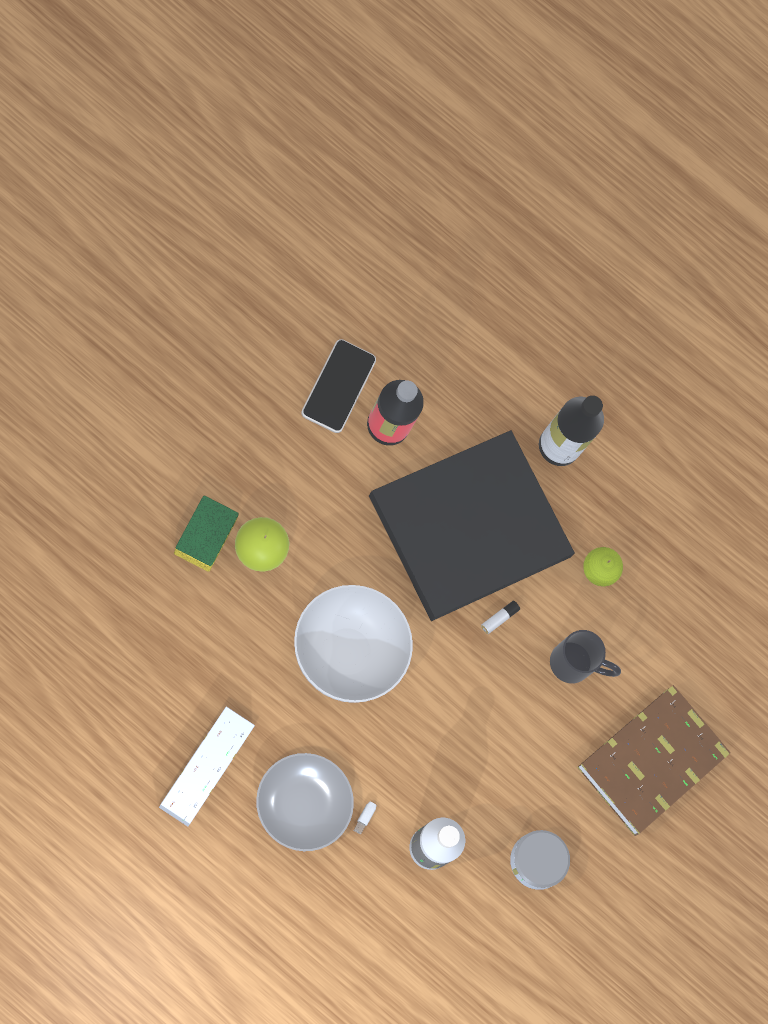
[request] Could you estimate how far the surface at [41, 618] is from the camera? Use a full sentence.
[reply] Along the camera's viewing axis, the surface at [41, 618] is 10.1 ft out.
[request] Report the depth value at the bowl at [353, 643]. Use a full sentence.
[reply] From the viewpoint of this photo, the bowl at [353, 643] is 10.4 ft away.
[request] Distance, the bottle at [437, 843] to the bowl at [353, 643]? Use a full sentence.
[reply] The Euclidean distance from the bottle at [437, 843] to the bowl at [353, 643] measures 1.1 ft.
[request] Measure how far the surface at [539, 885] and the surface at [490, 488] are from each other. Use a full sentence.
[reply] The direct distance between the surface at [539, 885] and the surface at [490, 488] works out to 2.0 ft.
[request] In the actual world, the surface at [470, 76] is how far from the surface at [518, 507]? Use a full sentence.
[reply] The Euclidean distance from the surface at [470, 76] to the surface at [518, 507] measures 2.5 ft.
